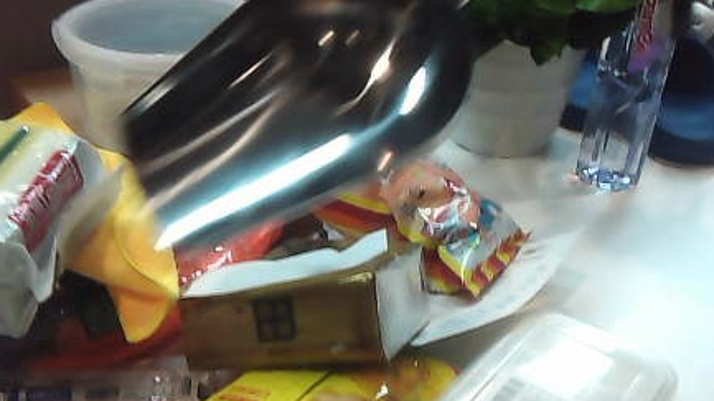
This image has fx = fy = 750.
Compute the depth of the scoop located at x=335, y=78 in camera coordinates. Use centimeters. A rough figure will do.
33

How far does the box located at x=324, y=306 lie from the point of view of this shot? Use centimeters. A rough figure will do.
44

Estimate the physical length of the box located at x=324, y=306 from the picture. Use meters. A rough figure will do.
0.15

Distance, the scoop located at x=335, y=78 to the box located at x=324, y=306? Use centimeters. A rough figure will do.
15

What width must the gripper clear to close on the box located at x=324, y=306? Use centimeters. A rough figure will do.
7

